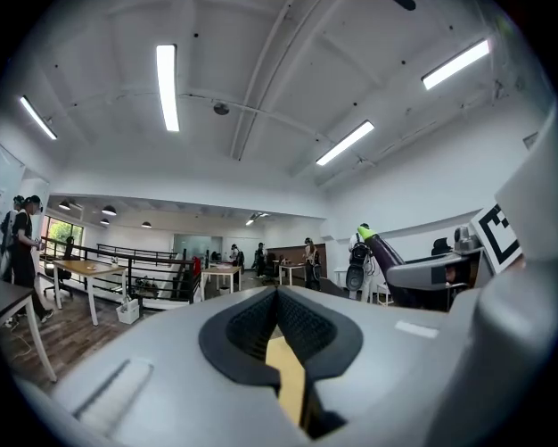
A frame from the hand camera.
> Is the point at (217, 176) more than 600 centimeters from where the picture was taken?
No
> Please compare the point at (309, 119) and the point at (258, 278) and say which is nearer to the camera.
The point at (309, 119)
> Q: distance between the point at (347, 153) and the point at (277, 208)?
222 centimeters
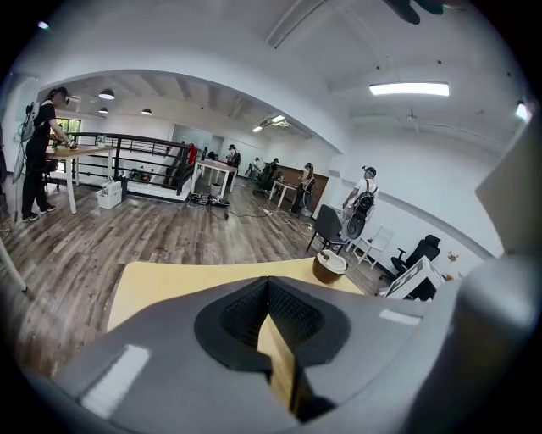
> Is the point at (335, 196) more than 170 centimeters from where the picture was taken?
Yes
> Please compare the point at (200, 142) and the point at (349, 182) and say which is nearer to the camera.
The point at (349, 182)
> Q: distance between the point at (340, 108) and the point at (163, 219)?
447 centimeters
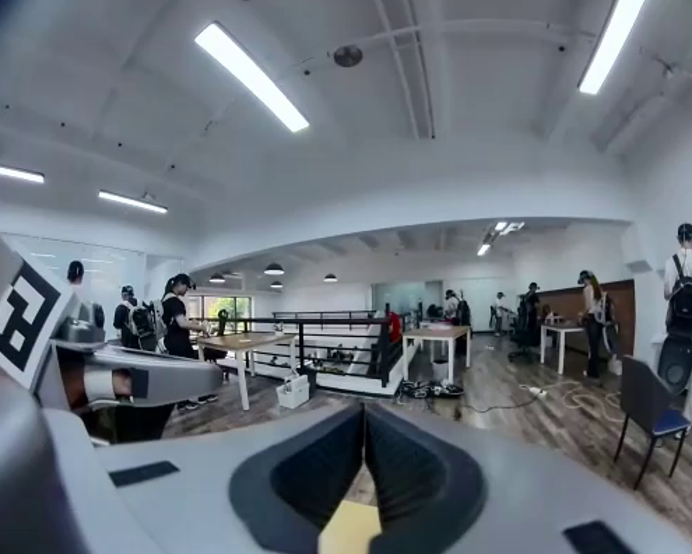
> Is the point at (503, 389) more than 100 centimeters from where the picture was taken?
Yes
> Please compare the point at (508, 374) and the point at (466, 392) and say which is nearer to the camera.
The point at (466, 392)
> Q: distance between the point at (277, 396) and the point at (503, 389)?
304 centimeters
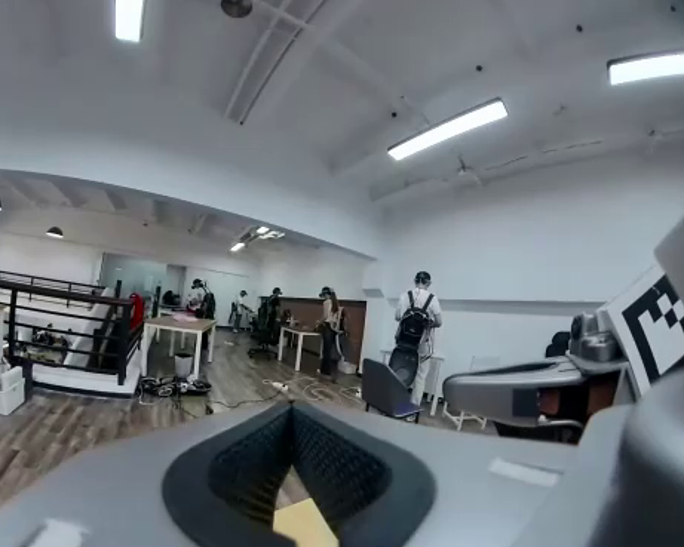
> Is the point at (134, 366) more than 400 centimeters from where the picture was taken?
No
> Please compare the point at (162, 415) and the point at (199, 239) and say which is nearer to the camera.
The point at (162, 415)
> Q: distance between the point at (454, 267) and the point at (162, 415)?
404 centimeters
